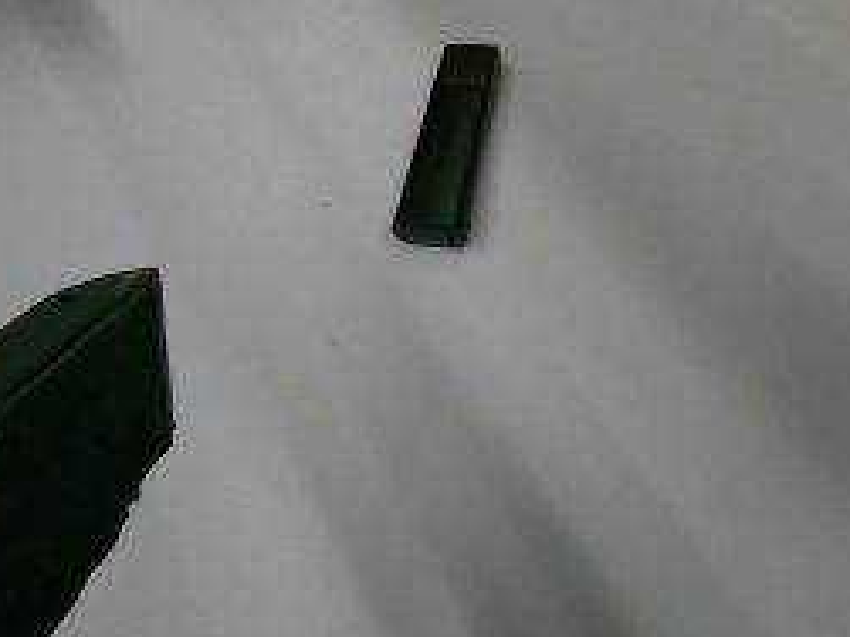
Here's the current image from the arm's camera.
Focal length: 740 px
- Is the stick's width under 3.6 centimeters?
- Yes.
